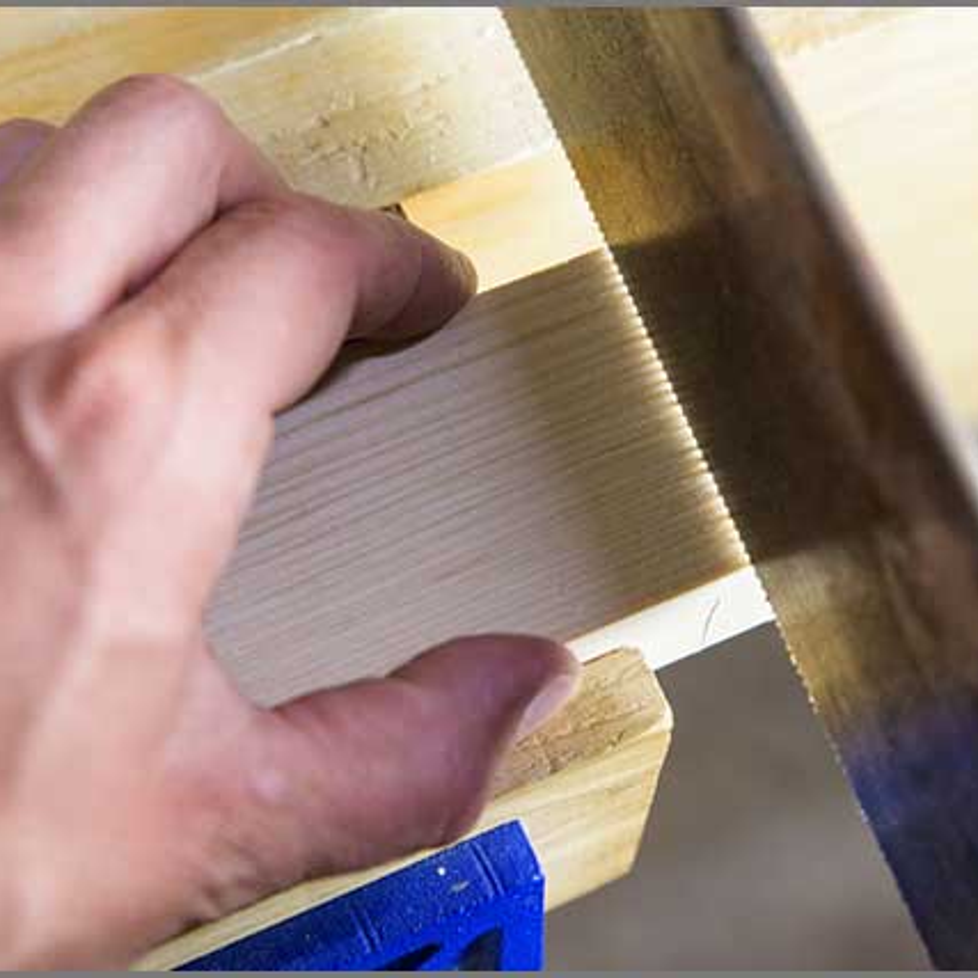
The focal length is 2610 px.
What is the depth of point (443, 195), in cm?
49.2
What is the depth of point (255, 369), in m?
0.393
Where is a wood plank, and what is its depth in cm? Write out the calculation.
Location: (482, 500)
Edge pixels: (211, 605), (683, 422)
Span in pixels = √((683 - 211)² + (605 - 422)²) = 506 px
Actual span ≈ 8.8 cm
Depth = focal length × actual span / span in pixels = 2610 × 8.8 / 506 = 45.4 cm
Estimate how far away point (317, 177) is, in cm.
48.5
